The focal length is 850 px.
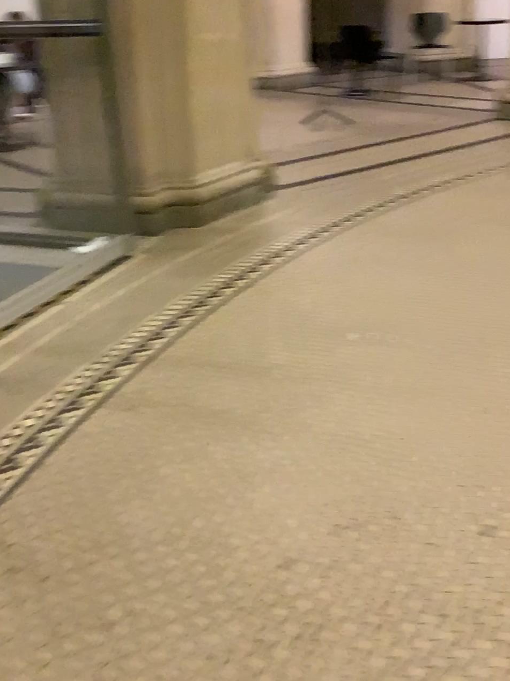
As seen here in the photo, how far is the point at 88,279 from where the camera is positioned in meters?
4.03

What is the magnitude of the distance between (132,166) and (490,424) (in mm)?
2811

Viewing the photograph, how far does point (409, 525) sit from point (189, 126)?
3.29 metres

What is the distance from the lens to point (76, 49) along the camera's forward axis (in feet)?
14.9

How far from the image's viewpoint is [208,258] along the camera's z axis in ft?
13.9

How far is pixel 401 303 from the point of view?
141 inches

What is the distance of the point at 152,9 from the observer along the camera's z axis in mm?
4549

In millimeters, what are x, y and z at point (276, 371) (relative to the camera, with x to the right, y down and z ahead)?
(79, 110, 3047)

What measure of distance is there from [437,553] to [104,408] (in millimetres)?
1237

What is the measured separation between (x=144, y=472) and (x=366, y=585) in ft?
2.50

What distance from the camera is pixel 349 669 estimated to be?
178cm

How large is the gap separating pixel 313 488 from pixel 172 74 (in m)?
3.11

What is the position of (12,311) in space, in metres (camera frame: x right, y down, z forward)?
(-1.02, -0.12, 3.59)

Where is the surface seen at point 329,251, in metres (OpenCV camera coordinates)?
(0.37, -0.45, 4.26)

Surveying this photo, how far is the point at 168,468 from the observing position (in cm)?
250

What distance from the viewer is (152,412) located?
2812 mm

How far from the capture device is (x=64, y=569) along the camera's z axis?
2.11 metres
